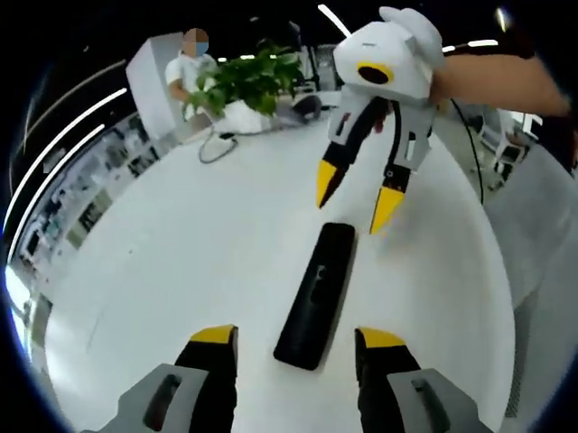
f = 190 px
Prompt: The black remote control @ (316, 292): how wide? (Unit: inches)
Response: 1.7

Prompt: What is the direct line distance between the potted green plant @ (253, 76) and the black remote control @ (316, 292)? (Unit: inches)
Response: 20.3

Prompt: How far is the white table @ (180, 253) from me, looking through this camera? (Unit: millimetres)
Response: 259

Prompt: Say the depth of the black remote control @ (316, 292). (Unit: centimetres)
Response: 17.4

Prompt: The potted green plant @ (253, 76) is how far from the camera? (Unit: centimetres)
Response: 36.7

